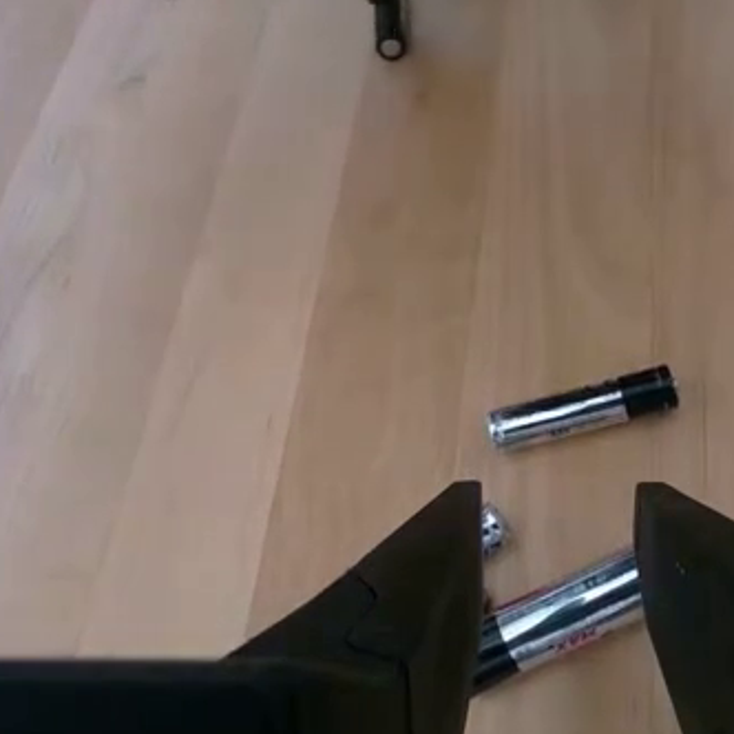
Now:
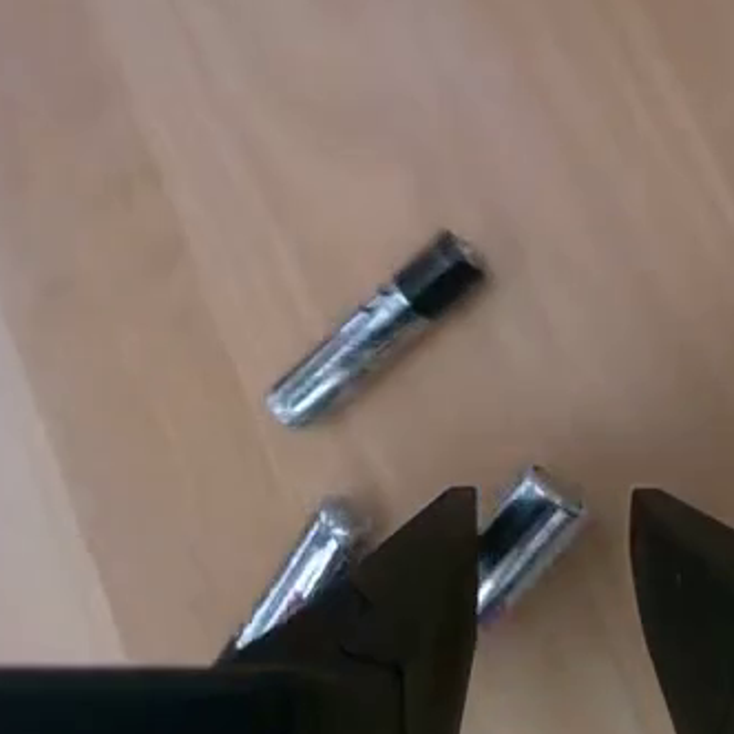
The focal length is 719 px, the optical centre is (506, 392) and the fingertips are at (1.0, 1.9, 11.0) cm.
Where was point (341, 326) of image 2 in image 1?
[565, 392]
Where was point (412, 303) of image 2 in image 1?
[624, 399]
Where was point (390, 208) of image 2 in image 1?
[629, 338]
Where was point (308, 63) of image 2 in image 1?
[617, 233]
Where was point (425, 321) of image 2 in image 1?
[626, 416]
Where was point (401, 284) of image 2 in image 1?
[622, 383]
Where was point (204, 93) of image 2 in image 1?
[537, 222]
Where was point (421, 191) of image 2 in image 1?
[658, 337]
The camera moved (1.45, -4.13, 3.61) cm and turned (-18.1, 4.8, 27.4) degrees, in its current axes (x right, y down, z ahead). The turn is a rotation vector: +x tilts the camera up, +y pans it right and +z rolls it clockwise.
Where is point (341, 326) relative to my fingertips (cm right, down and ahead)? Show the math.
In image 1: (565, 392)
Lens distortion: small
With the camera's turn undone = (565, 392) rotated by (18.1, -4.8, -27.4) degrees = (445, 152)
Shift in y = 152 - 326 = -174 px
Pixels from centre = 152 - 392 = -240 px
Depth = (focal length * move down - pixels from centre * move ahead) / shift = (719 * (-4.13) - (-240) * 3.61) / (-174) = (-2969.47 - (-866.4)) / (-174) = -2103.07 / (-174) = 12.1 cm
Right of the camera = (x - centre x) * depth / focal length = (341 - 506) * 12.1 / 719 = -2.8 cm
Down from the camera = (y - centre y) * depth / focal length = (326 - 392) * 12.1 / 719 = -1.1 cm
Offset = (right, down, depth) - fingertips = (-2.8, -1.1, 12.1) - (1.0, 1.9, 11.0) = (-3.8, -3.0, 1.1) cm
Would closing now pinch that exact spot? no
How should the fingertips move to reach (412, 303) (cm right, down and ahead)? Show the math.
In image 1: (624, 399)
Lens distortion: small
With the camera's turn undone = (624, 399) rotated by (18.1, -4.8, -27.4) degrees = (504, 130)
Shift in y = 130 - 303 = -173 px
Pixels from centre = 130 - 392 = -262 px
Depth = (focal length * move down - pixels from centre * move ahead) / shift = (719 * (-4.13) - (-262) * 3.61) / (-173) = (-2969.47 - (-945.82)) / (-173) = -2023.65 / (-173) = 11.7 cm
Right of the camera = (x - centre x) * depth / focal length = (412 - 506) * 11.7 / 719 = -1.5 cm
Down from the camera = (y - centre y) * depth / focal length = (303 - 392) * 11.7 / 719 = -1.4 cm
Offset = (right, down, depth) - fingertips = (-1.5, -1.4, 11.7) - (1.0, 1.9, 11.0) = (-2.5, -3.3, 0.7) cm
Would closing now pinch that exact spot? no
